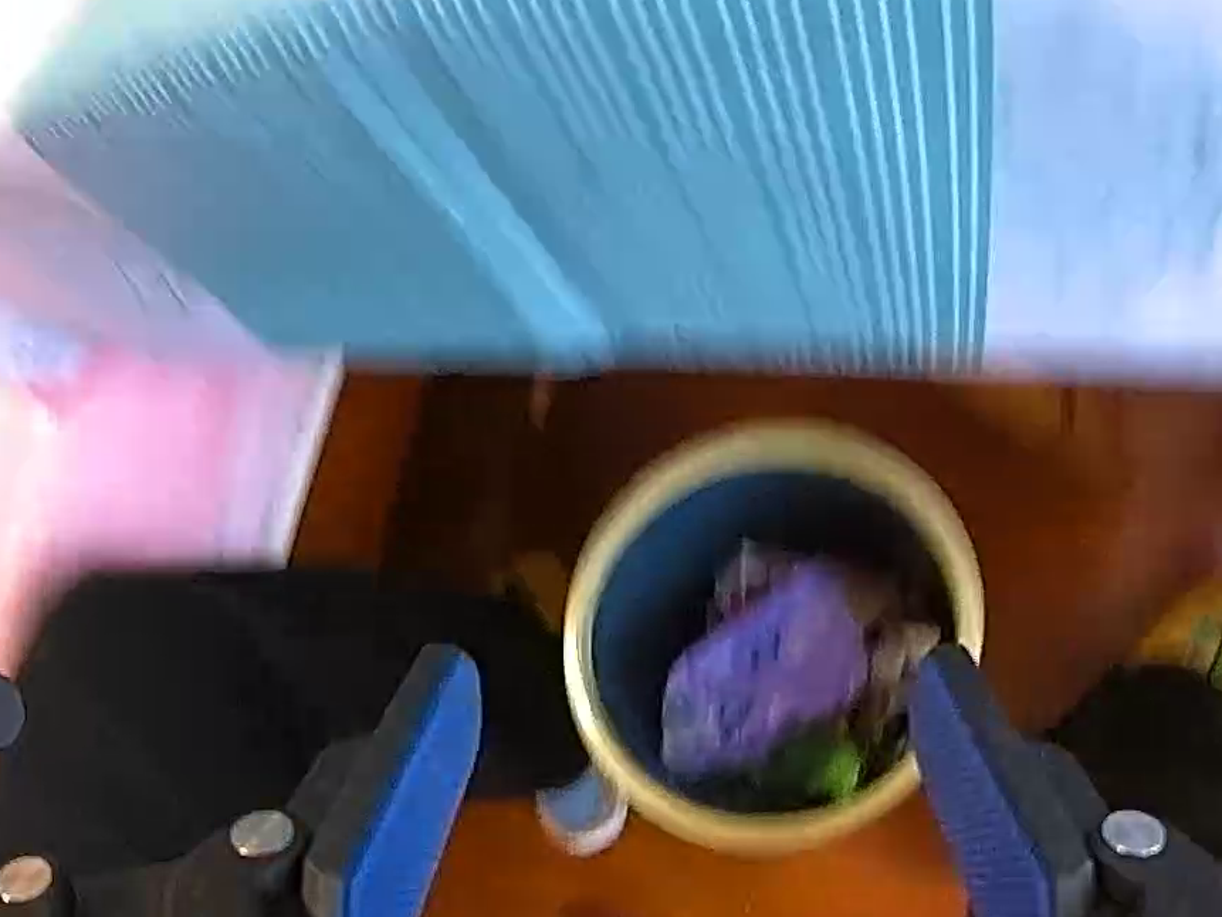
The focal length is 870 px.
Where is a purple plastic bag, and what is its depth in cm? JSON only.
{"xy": [774, 670], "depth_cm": 52.5}
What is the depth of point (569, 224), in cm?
18.9
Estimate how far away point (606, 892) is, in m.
0.671
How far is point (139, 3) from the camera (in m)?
0.155
